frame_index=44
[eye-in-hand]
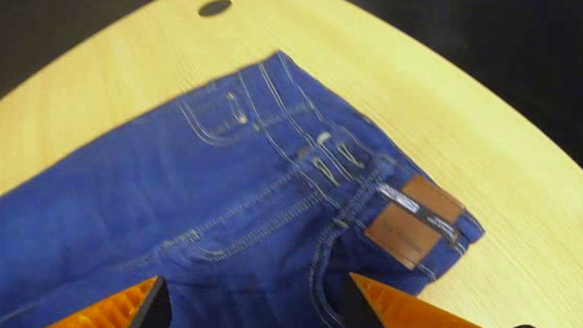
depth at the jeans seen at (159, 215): 10.8 inches.
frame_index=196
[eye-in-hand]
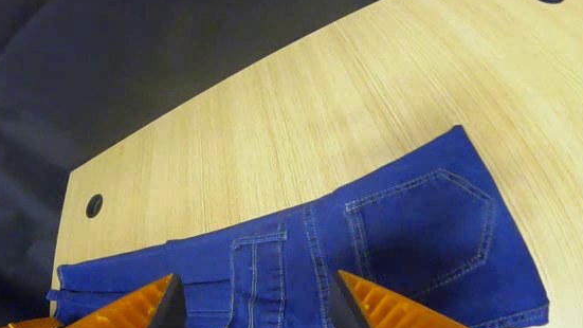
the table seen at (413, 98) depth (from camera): 15.2 inches.
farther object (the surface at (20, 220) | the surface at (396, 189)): The surface at (20, 220).
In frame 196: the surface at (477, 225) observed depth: 10.3 inches.
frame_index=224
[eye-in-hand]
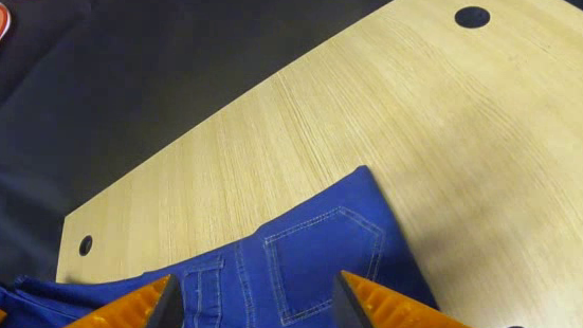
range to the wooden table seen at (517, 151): 12.1 inches.
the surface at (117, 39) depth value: 15.8 inches.
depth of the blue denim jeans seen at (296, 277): 14.0 inches.
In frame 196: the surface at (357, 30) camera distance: 19.1 inches.
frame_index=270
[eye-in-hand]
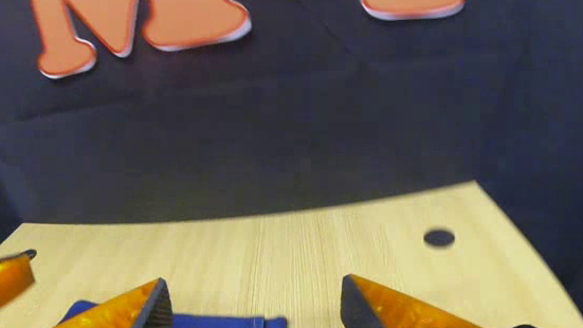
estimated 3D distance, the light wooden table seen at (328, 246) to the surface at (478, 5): 20.8 inches.
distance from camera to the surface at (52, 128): 20.6 inches.
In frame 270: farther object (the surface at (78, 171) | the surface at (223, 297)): The surface at (78, 171).
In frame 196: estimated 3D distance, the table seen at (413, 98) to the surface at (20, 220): 35.6 inches.
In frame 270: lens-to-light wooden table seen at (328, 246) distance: 22.6 inches.
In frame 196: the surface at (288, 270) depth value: 12.6 inches.
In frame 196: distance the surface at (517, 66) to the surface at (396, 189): 9.4 inches.
